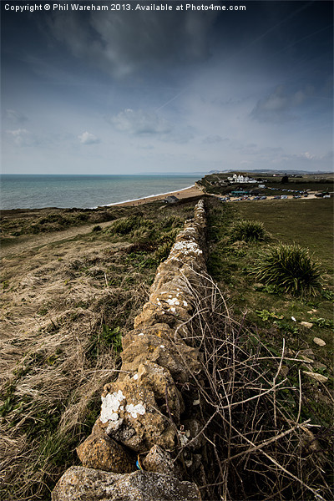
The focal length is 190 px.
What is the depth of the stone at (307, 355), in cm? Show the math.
Edge pixels: (299, 352), (314, 357)
Real span ≈ 21.9 cm
Apparent span = √((314 - 299)² + (357 - 352)²) = 16 px
Distance = focal length × real span / apparent span = 190 × 21.9 / 16 = 260.1 cm
